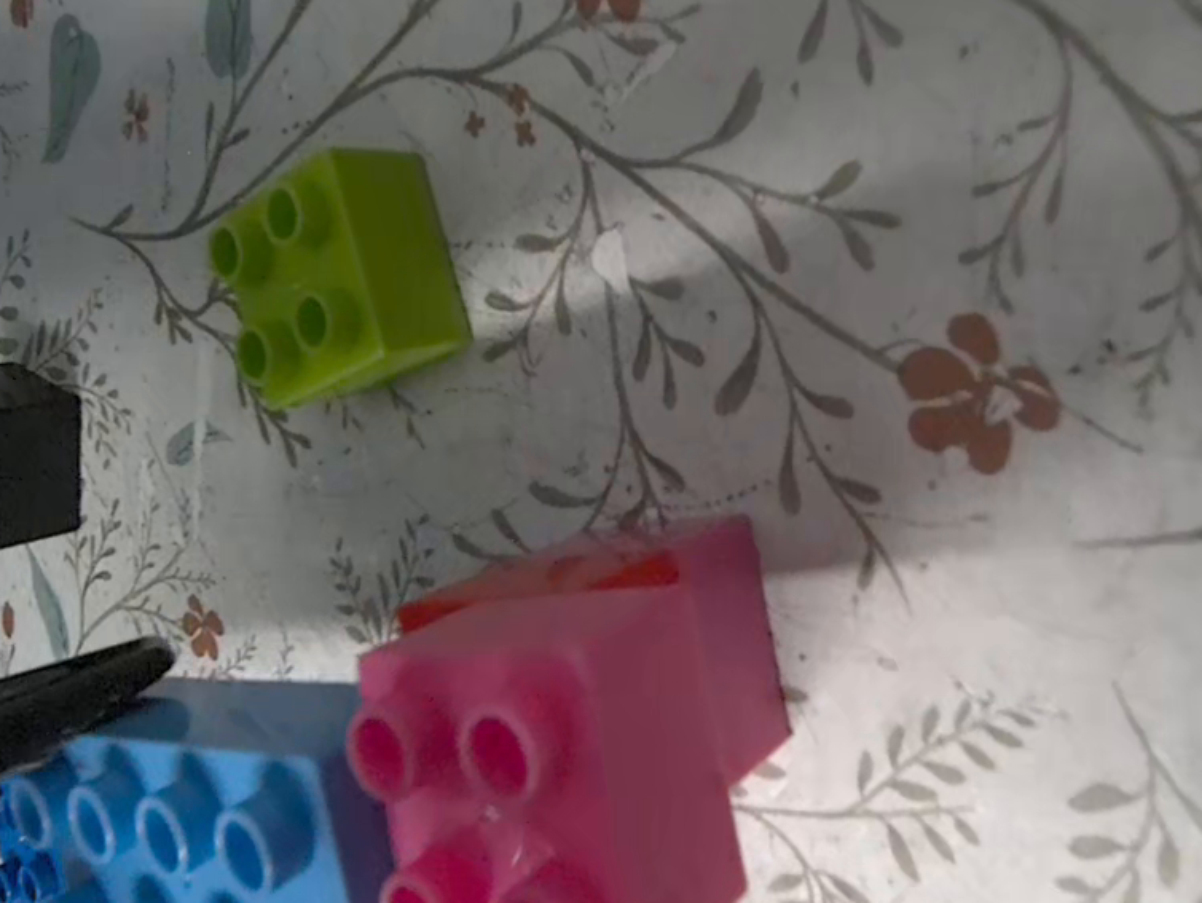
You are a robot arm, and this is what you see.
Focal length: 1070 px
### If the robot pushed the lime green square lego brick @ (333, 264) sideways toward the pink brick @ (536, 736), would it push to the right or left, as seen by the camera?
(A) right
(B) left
(A)

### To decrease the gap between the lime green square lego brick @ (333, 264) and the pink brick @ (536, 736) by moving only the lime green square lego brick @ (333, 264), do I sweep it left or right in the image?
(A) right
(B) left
(A)

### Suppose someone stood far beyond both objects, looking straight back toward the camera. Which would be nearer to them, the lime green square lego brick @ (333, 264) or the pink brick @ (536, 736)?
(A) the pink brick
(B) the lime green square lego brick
(B)

